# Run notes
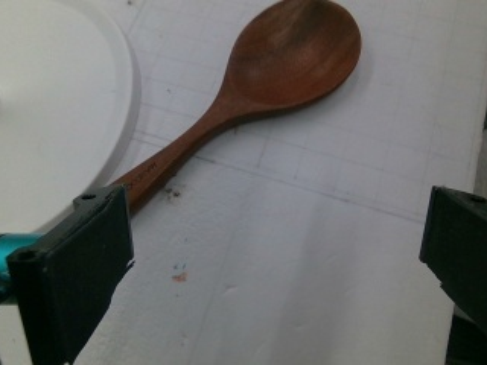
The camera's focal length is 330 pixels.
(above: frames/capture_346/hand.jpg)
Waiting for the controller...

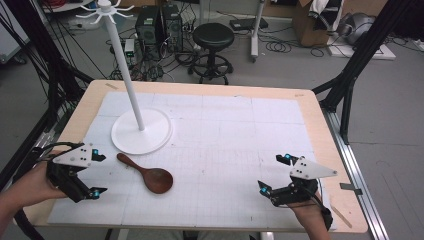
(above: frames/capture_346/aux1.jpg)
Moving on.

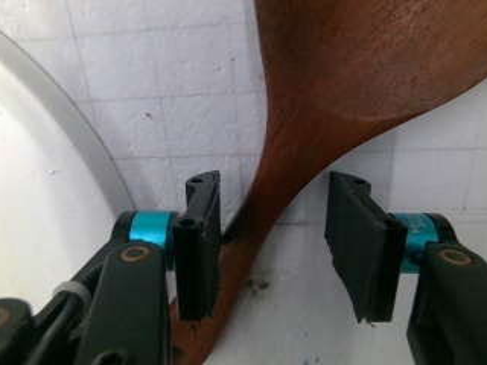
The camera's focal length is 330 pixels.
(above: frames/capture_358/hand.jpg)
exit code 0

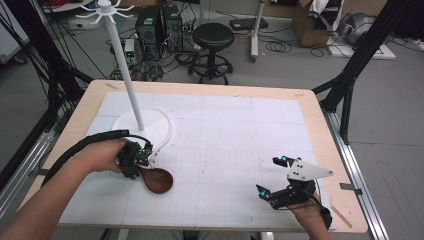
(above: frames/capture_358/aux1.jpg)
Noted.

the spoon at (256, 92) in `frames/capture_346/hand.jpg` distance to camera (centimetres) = 20.6
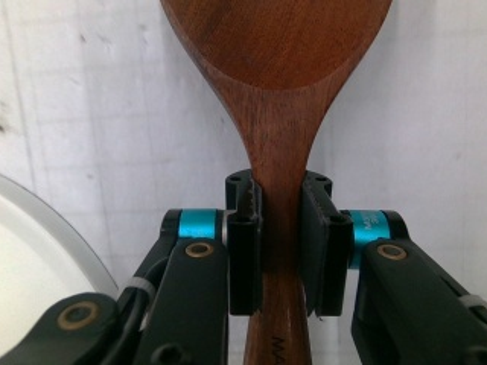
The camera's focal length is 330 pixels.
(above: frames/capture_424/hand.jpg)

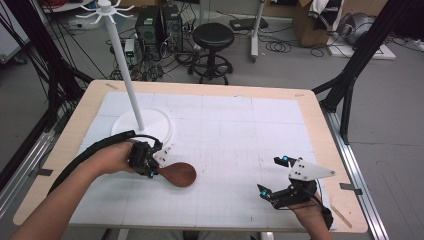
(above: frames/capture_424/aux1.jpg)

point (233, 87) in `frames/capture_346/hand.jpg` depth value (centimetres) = 20.7
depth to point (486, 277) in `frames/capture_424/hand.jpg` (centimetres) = 12.9
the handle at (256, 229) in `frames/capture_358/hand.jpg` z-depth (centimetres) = 10.7
